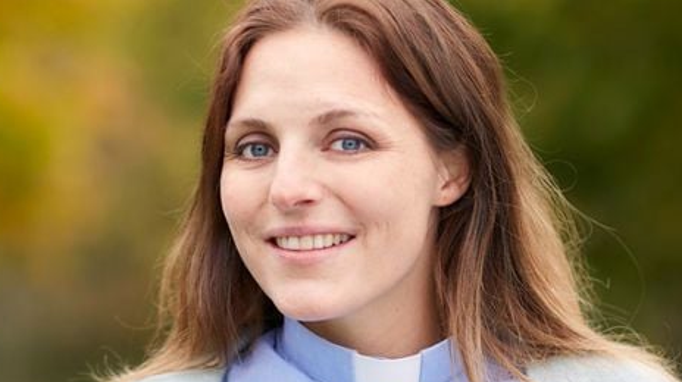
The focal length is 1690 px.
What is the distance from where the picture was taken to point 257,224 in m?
2.41

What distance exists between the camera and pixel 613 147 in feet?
31.5

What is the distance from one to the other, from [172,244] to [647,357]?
31.5 inches

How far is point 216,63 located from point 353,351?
0.48 m

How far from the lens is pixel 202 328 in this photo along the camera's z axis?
105 inches

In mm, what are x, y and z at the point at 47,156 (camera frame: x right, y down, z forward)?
(-1832, -217, 10513)

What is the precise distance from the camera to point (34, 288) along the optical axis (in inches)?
914

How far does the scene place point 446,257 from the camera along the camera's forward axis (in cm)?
266

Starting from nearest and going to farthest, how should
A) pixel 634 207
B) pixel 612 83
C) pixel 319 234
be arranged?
pixel 319 234, pixel 612 83, pixel 634 207

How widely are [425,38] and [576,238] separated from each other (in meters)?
0.86

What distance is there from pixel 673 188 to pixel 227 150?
27.0 feet

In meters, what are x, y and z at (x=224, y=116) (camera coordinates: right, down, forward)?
(-0.17, -0.11, 2.52)

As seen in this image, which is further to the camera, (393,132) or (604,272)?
(604,272)

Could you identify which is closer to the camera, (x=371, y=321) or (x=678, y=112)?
(x=371, y=321)

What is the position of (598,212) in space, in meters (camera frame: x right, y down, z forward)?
(1.68, 0.14, 11.09)

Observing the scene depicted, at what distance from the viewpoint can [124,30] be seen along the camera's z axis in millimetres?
17914

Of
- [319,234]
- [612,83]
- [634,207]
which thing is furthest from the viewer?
[634,207]

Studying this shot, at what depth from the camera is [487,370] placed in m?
2.57

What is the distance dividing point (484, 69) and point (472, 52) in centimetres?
4

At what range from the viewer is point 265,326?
2721 mm

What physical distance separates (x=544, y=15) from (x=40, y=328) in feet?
50.5

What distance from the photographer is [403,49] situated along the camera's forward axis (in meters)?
2.41

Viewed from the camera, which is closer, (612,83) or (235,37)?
(235,37)
